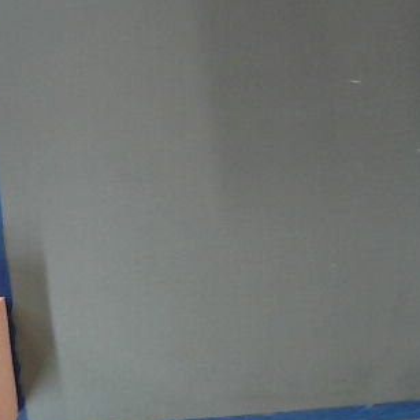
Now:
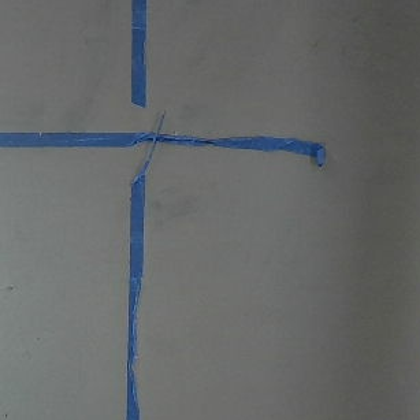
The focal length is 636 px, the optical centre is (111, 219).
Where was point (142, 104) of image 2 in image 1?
out of view
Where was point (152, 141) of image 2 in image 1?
out of view
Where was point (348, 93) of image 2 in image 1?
out of view
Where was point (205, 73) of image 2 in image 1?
out of view
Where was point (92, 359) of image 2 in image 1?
out of view
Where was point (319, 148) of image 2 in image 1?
out of view
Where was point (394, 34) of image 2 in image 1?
out of view
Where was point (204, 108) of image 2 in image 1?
out of view
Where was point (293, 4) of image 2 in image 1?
out of view
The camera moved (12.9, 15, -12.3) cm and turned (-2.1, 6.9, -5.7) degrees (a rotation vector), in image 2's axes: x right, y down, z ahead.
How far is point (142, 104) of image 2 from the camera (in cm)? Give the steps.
Match in image 1: out of view, so can't triangulate
Depth by eye ≈ 44.7 cm
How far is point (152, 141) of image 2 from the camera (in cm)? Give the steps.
Match in image 1: out of view, so can't triangulate
Depth by eye ≈ 45.2 cm
